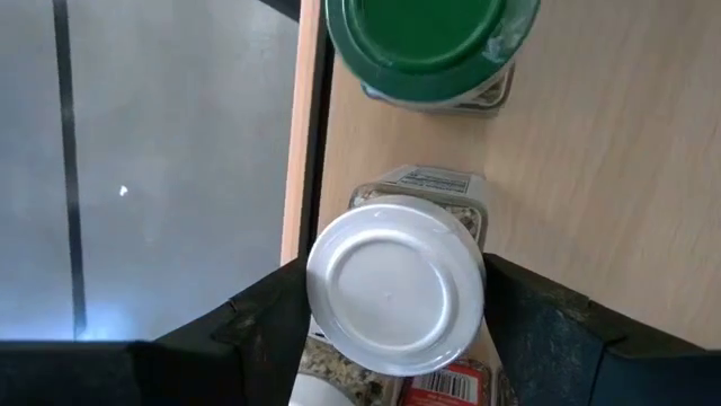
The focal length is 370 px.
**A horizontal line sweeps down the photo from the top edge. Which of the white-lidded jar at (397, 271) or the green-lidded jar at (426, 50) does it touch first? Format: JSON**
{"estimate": "the green-lidded jar"}

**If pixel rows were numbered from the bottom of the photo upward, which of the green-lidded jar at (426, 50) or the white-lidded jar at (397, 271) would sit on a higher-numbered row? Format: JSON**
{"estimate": "the green-lidded jar"}

